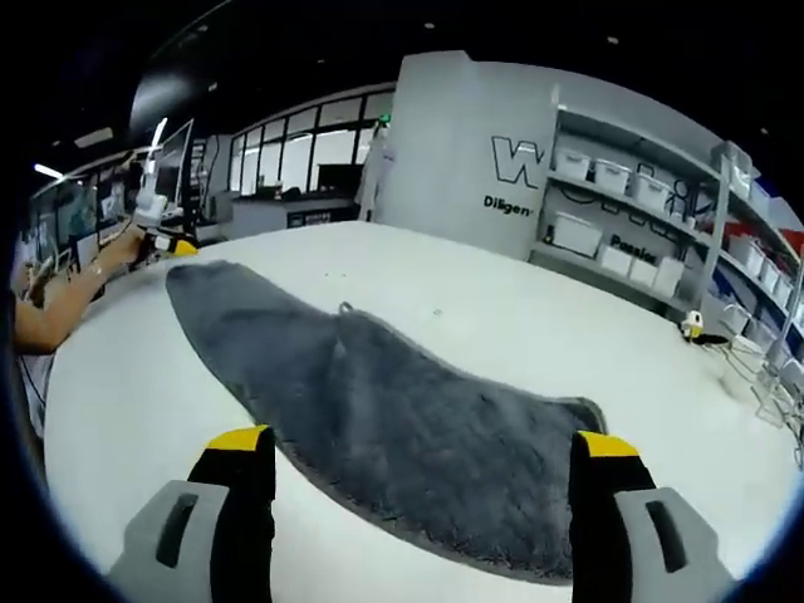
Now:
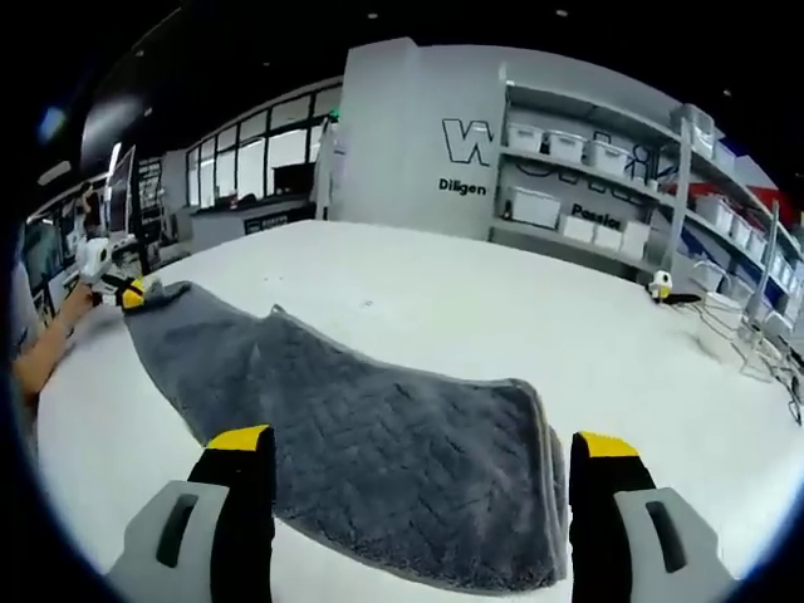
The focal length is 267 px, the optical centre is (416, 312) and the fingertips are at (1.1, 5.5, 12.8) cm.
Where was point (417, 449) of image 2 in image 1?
[505, 454]
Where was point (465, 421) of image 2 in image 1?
[540, 431]
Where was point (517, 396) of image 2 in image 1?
[585, 414]
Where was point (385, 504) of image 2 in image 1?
[479, 503]
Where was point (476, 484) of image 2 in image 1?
[554, 486]
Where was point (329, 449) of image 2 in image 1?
[423, 451]
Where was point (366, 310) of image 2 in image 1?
[435, 319]
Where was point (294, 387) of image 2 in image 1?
[382, 388]
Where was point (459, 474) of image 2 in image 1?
[540, 477]
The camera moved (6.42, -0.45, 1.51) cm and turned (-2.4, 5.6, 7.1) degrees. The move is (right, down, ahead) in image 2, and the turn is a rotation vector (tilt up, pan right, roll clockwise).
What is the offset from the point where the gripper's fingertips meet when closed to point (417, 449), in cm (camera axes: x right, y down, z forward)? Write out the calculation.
Same point in image 1: (505, 454)
Lens distortion: too large to triangulate
Depth by eye ~ 18.0 cm
Right of the camera ~ 0.1 cm
Down from the camera ~ 10.1 cm
From the fingertips = (right, down, depth) - fingertips = (0.1, 10.1, 18.0) - (1.1, 5.5, 12.8) = (-1.0, 4.6, 5.2) cm
Between the fingers? no
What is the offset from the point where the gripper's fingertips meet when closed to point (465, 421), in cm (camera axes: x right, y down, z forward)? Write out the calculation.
Same point in image 1: (540, 431)
Lens distortion: too large to triangulate
Depth by eye ~ 20.6 cm
Right of the camera ~ 4.1 cm
Down from the camera ~ 9.0 cm
From the fingertips = (right, down, depth) - fingertips = (4.1, 9.0, 20.6) - (1.1, 5.5, 12.8) = (3.0, 3.5, 7.8) cm
Between the fingers? no
